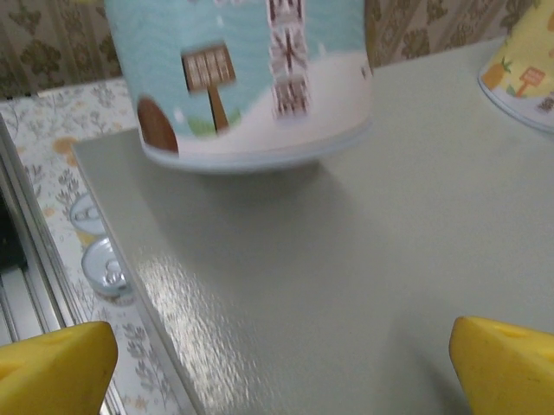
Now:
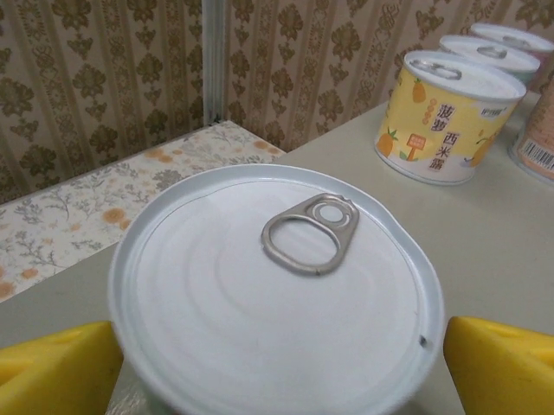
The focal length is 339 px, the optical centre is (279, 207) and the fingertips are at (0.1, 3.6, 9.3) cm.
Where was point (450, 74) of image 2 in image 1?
out of view
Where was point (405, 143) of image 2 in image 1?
[518, 77]
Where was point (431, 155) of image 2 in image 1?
[545, 93]
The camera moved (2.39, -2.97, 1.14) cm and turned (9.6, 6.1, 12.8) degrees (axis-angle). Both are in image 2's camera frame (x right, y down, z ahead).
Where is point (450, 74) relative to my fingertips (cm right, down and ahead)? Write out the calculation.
Same point in image 1: out of view, so can't triangulate
Depth ≈ 21.2 cm
Right of the camera = (x − centre x) × depth ÷ focal length = (450 − 279) × 21.2 ÷ 339 = 10.7 cm
Down from the camera = (y − centre y) × depth ÷ focal length = (74 − 207) × 21.2 ÷ 339 = -8.3 cm
Offset = (right, down, depth) − fingertips = (10.7, -8.3, 21.2) − (0.1, 3.6, 9.3) = (10.6, -11.9, 11.9) cm
If I closed now, would that point be between the fingertips? no
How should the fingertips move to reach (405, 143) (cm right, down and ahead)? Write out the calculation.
Same point in image 1: (518, 77)
Lens distortion: small
With the camera's turn undone = (518, 77) rotated by (-9.6, -6.1, -12.8) degrees = (432, 104)
Parallax in y = 104 − 143 = -39 px
Pixels from centre = 104 − 207 = -103 px
Depth = (focal length × move down − pixels from centre × move ahead) ÷ parallax = (339 × (-2.97) − (-103) × 1.14) ÷ (-39) = (-1006.83 − (-117.42)) ÷ (-39) = -889.41 ÷ (-39) = 22.8 cm
Right of the camera = (x − centre x) × depth ÷ focal length = (405 − 279) × 22.8 ÷ 339 = 8.5 cm
Down from the camera = (y − centre y) × depth ÷ focal length = (143 − 207) × 22.8 ÷ 339 = -4.3 cm
Offset = (right, down, depth) − fingertips = (8.5, -4.3, 22.8) − (0.1, 3.6, 9.3) = (8.4, -7.9, 13.5) cm
If I closed now, would that point be between the fingertips? no
